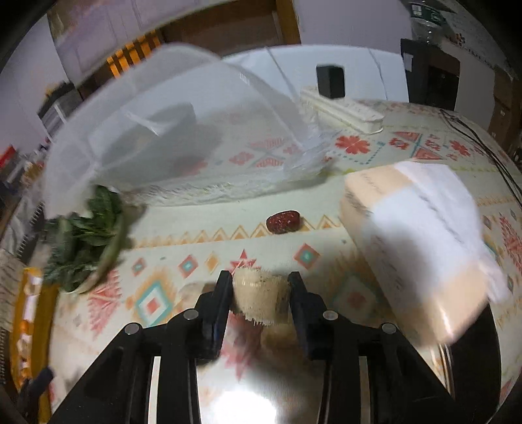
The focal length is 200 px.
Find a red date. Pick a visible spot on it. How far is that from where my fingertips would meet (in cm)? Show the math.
Where the fingertips would meet: at (259, 280), depth: about 12.9 cm
Red date: at (283, 222), depth: about 17.6 cm
Ahead = object depth - fingertip depth = 17.6 - 12.9 = 4.7 cm
Right of the fingertips: about 2.1 cm
Down from the fingertips: about -3.9 cm
Distance = sqrt(ahead^2 + right^2 + down^2) = sqrt(4.7^2 + 2.1^2 + (-3.9)^2) = 6.5 cm
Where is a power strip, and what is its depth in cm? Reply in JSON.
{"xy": [342, 110], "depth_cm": 27.7}
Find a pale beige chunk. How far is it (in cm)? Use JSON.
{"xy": [257, 293], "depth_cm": 9.9}
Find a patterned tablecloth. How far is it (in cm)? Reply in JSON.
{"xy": [202, 235], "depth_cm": 20.9}
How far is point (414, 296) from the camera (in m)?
0.085
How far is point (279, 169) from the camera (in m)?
0.196
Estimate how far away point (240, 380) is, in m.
0.118
